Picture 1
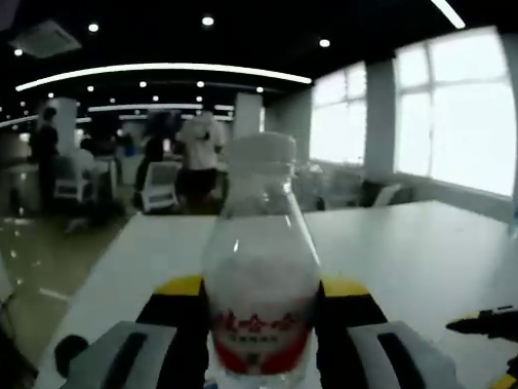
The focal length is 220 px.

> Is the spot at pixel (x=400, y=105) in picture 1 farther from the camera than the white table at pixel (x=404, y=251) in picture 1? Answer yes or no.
yes
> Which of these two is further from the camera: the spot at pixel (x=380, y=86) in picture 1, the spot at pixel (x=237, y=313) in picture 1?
spot at pixel (x=380, y=86) in picture 1
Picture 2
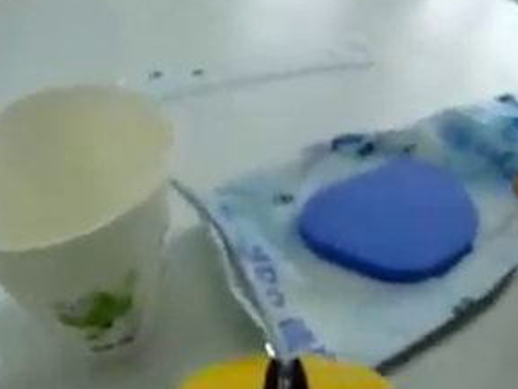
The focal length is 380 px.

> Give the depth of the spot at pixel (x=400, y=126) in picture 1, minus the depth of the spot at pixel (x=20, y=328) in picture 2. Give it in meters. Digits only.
2.23
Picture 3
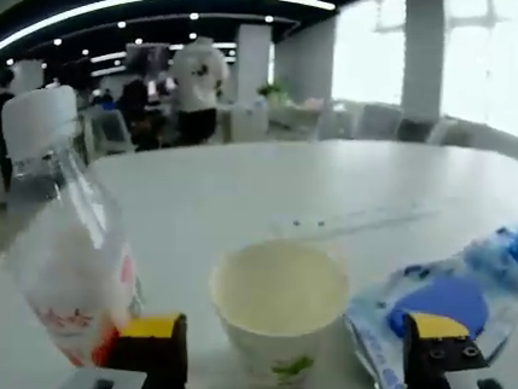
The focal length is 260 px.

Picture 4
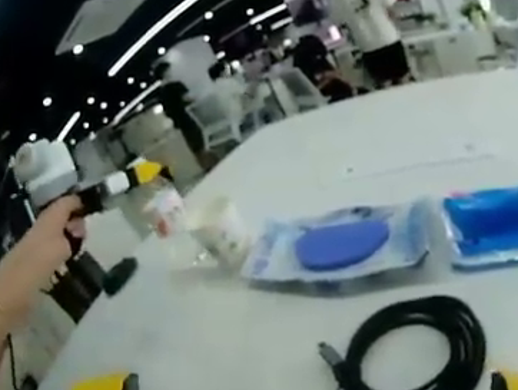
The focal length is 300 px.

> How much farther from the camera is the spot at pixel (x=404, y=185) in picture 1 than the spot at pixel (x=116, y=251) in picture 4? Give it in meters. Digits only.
0.43
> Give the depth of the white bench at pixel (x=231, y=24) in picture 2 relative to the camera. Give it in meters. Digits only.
0.40
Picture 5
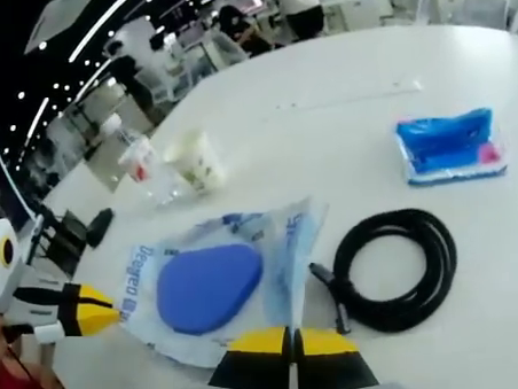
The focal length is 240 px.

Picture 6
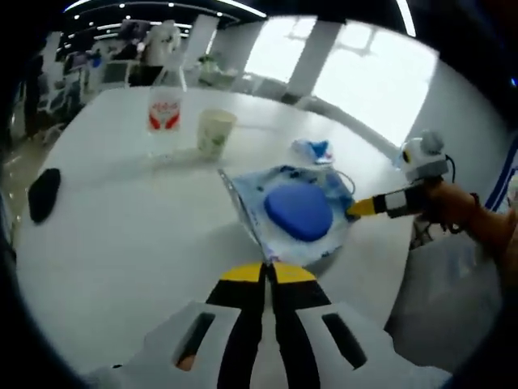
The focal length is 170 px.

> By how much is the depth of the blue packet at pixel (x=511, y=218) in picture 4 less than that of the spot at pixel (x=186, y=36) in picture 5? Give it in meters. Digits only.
2.58
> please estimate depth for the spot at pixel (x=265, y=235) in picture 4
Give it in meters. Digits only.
0.38
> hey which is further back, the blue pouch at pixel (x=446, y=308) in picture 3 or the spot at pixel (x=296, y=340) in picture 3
blue pouch at pixel (x=446, y=308) in picture 3
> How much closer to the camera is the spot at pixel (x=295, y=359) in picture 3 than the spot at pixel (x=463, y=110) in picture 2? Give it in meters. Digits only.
0.16
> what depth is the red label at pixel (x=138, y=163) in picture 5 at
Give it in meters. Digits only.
0.34
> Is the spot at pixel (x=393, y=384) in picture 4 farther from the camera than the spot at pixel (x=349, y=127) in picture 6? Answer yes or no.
no
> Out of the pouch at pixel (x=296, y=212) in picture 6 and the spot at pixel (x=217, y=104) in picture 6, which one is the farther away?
spot at pixel (x=217, y=104) in picture 6
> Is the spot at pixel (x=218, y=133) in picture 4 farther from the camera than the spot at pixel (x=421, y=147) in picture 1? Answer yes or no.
yes
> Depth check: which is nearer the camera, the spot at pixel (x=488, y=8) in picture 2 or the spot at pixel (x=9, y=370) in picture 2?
spot at pixel (x=9, y=370) in picture 2
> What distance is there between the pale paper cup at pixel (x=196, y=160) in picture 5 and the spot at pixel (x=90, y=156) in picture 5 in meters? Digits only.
5.63
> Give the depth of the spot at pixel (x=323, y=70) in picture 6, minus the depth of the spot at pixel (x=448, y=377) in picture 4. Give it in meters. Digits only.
2.16
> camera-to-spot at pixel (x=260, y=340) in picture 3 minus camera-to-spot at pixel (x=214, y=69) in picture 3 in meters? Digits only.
-2.08
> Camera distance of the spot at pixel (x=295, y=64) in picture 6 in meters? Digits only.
2.65
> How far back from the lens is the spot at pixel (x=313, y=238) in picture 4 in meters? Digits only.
0.34
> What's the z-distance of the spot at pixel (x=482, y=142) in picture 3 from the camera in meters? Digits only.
1.69
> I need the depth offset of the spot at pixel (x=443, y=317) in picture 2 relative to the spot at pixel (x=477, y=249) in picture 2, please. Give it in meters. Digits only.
-0.03
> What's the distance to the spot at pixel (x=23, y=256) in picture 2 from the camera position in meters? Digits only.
0.07
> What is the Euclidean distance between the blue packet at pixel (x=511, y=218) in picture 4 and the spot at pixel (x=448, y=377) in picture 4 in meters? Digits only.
0.16
